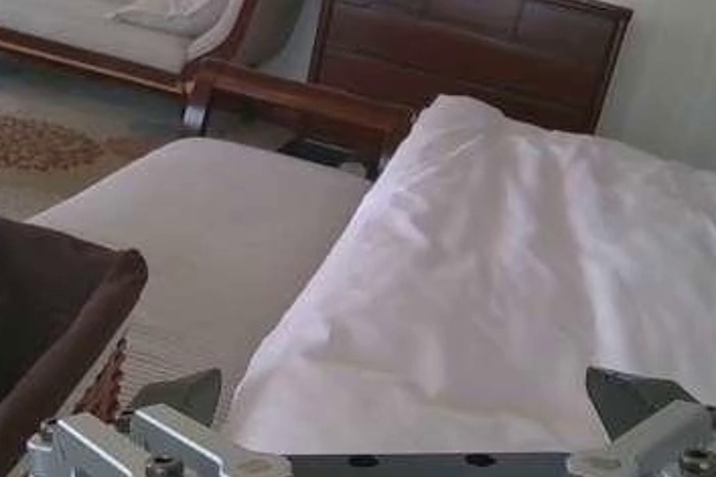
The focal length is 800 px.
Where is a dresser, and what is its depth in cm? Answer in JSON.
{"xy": [414, 27], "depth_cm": 308.2}
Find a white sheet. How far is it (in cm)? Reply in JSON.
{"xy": [514, 256], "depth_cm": 85.8}
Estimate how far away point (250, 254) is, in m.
1.17
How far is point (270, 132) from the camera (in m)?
3.50
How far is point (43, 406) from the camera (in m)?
0.41
